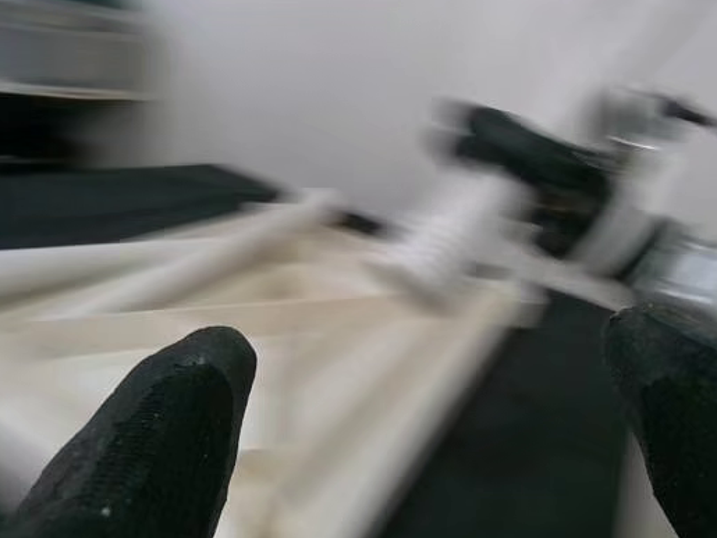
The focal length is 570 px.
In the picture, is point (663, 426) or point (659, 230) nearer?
point (663, 426)

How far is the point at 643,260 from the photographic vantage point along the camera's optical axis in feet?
1.03

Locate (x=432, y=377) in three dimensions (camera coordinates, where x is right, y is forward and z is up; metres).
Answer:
(0.059, 0.452, -0.088)

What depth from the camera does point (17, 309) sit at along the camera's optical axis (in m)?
0.44

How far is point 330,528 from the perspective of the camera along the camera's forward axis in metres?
0.29

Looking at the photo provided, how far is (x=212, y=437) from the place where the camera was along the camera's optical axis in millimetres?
81

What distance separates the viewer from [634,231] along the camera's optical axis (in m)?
0.31

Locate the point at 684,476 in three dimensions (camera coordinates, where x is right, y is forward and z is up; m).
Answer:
(0.044, 0.073, -0.028)

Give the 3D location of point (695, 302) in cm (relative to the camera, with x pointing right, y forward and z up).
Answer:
(17.5, 28.4, -1.8)

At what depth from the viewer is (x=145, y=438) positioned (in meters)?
0.07

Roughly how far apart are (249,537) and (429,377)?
21.2cm

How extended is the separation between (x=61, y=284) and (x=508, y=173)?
0.36m

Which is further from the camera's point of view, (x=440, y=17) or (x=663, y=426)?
(x=440, y=17)

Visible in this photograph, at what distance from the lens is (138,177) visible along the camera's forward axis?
2.885 ft

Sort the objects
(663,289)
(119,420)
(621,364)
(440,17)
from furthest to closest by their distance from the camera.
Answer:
1. (440,17)
2. (663,289)
3. (621,364)
4. (119,420)

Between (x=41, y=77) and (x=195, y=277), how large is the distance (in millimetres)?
677

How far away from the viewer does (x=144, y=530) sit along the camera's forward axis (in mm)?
62

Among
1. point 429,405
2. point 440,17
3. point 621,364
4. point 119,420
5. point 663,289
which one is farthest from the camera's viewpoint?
point 440,17

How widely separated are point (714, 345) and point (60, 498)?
0.08 metres

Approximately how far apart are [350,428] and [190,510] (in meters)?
0.32

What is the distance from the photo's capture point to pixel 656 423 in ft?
0.26

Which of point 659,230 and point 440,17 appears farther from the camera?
point 440,17
